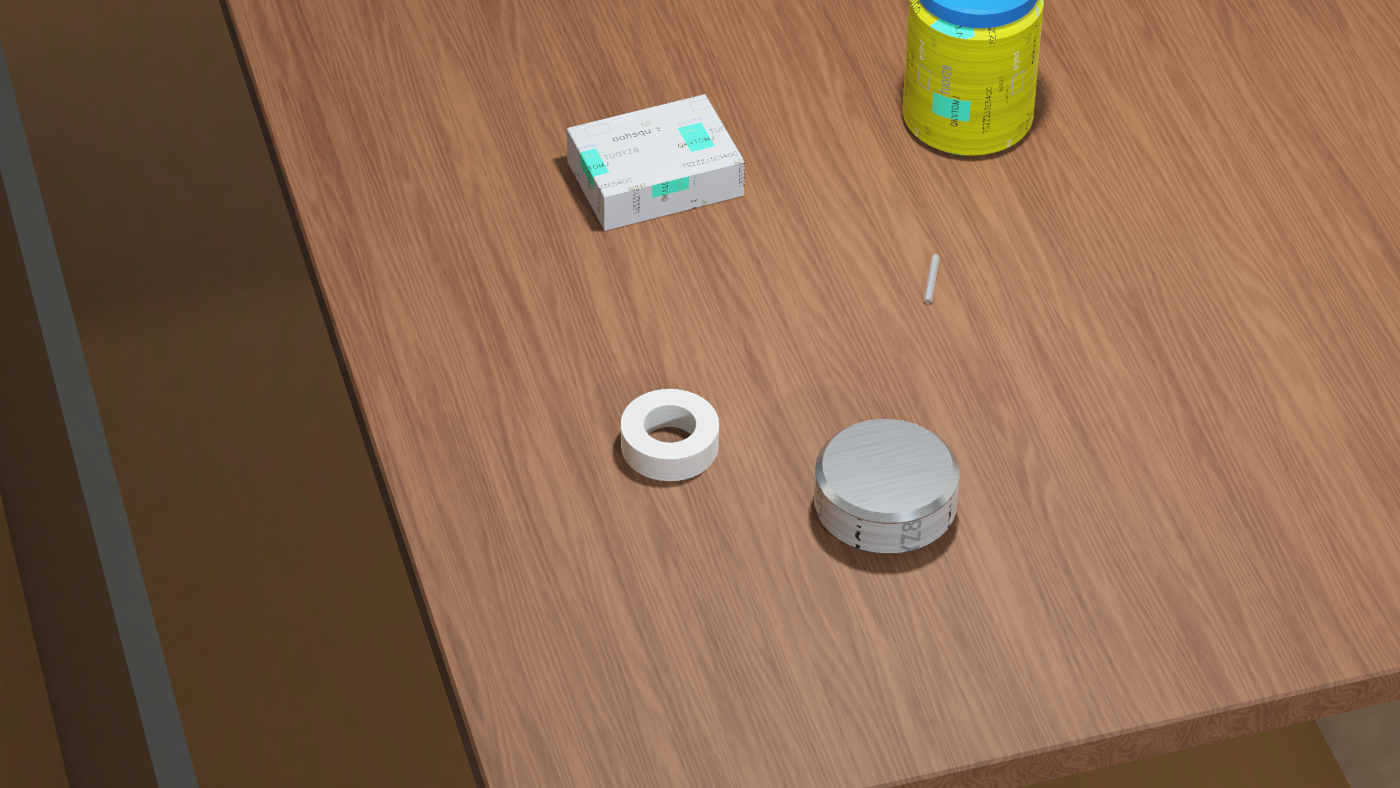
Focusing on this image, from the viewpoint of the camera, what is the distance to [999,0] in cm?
250.5

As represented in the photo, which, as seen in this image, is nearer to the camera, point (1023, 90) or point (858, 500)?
point (858, 500)

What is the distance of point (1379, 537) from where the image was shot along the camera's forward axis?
2350 millimetres

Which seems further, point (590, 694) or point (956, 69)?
point (956, 69)

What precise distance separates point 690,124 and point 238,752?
1.023 m

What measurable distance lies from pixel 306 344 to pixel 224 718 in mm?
460

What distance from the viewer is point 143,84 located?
3988 millimetres

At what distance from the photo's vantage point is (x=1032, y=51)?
2.542 meters

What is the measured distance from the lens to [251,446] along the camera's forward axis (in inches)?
143.01

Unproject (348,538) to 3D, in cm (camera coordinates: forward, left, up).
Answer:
(355.3, 31.4, -12.9)

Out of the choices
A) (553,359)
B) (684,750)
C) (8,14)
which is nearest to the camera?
(684,750)

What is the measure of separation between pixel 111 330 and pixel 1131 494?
5.224 ft

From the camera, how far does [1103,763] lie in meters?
2.258

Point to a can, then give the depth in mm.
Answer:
(886, 486), 2328 mm

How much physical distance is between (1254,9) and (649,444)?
0.594 meters

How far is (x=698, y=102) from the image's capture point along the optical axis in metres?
2.575

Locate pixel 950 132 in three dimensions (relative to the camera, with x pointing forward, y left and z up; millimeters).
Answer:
(2567, -162, 169)

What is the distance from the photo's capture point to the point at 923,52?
2538 millimetres
